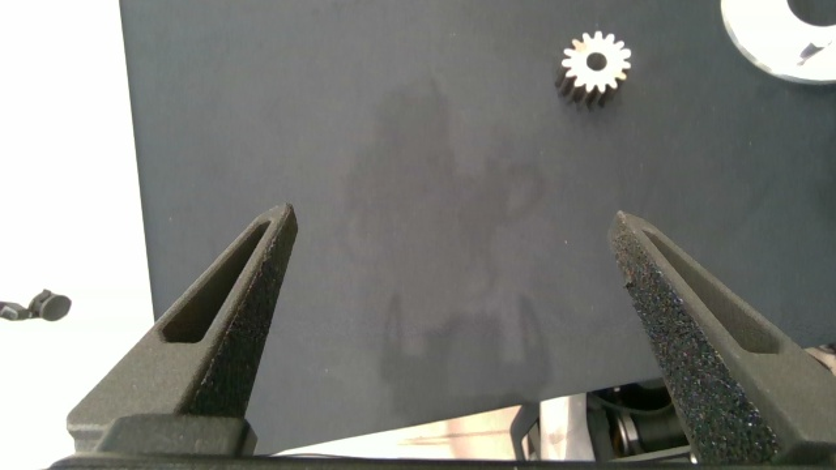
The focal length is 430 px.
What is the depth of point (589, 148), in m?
0.345
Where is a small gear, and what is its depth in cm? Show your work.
Location: (596, 64)
Edge pixels: (586, 103), (603, 34)
Apparent size = sqrt((603 - 586)**2 + (103 - 34)**2) = 71 px
Actual size ~ 5.2 cm
Depth = focal length * actual size / apparent size = 430 * 5.2 / 71 = 31.5 cm
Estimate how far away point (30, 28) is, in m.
0.415
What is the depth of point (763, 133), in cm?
33.4
